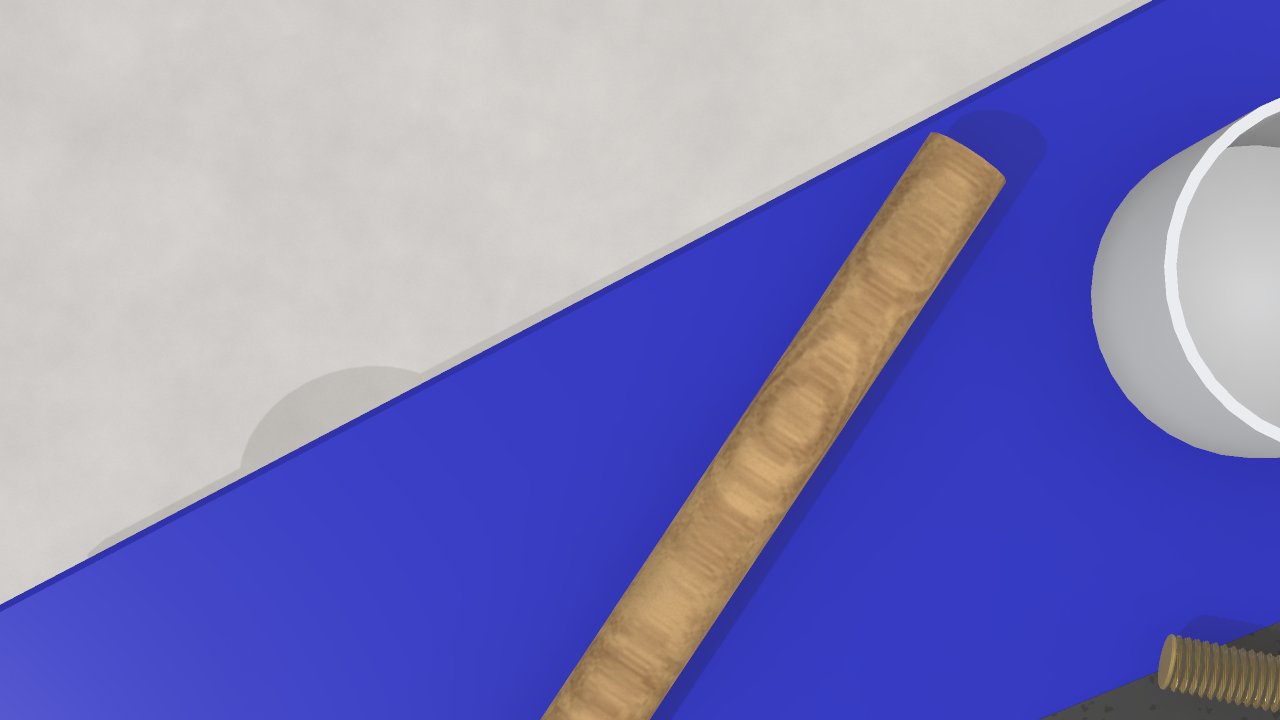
pixel column 905, row 34 depth value = 55 inches
pixel column 905, row 34 to pixel column 1191, row 164 straight line = 29 inches
farther-by pixel column 770, row 186 vs pixel column 1188, row 421 = 27 inches
pixel column 966, row 214 depth (from camera) = 29 inches
distance camera to pixel column 838, row 313 = 29 inches
true distance pixel column 838, row 313 to pixel column 1188, row 421 = 4 inches
pixel column 766, row 190 depth (from camera) = 55 inches
true distance pixel column 966, row 214 to pixel column 766, row 190 = 26 inches
